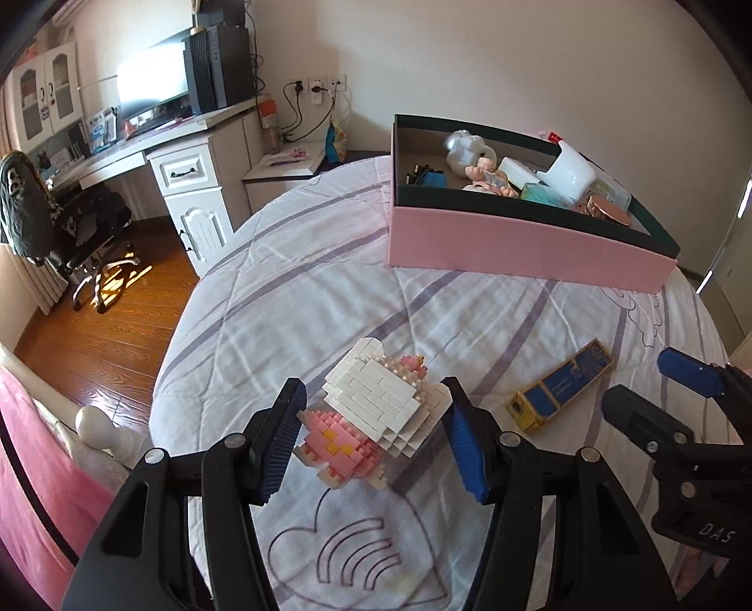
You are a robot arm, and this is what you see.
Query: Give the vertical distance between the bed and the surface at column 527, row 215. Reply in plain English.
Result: It's 4.7 cm up.
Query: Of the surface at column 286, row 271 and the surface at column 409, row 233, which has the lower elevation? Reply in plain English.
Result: The surface at column 286, row 271 is lower.
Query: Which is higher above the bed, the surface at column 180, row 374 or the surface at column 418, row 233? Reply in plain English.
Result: The surface at column 418, row 233 is higher.
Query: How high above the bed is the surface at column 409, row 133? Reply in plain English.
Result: It's 3.4 cm up.
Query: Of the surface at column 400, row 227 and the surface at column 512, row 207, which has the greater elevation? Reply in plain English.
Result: The surface at column 512, row 207 is higher.
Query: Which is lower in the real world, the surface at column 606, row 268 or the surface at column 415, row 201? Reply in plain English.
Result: The surface at column 606, row 268 is lower.
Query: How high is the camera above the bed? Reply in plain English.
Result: It's 12.3 cm up.
